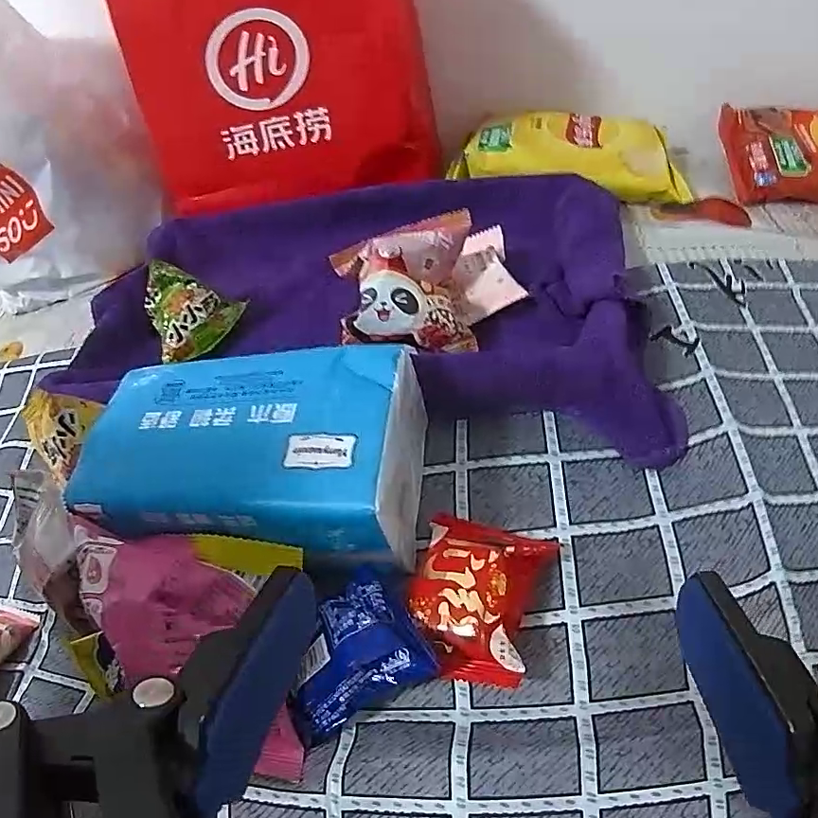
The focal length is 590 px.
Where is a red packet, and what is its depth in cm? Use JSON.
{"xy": [467, 597], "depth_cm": 19.7}
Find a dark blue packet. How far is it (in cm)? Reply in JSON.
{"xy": [361, 652], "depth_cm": 18.8}
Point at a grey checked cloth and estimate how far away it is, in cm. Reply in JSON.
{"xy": [670, 773], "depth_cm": 16.3}
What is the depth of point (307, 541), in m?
0.21
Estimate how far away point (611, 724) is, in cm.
18.1
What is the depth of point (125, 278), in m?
0.36
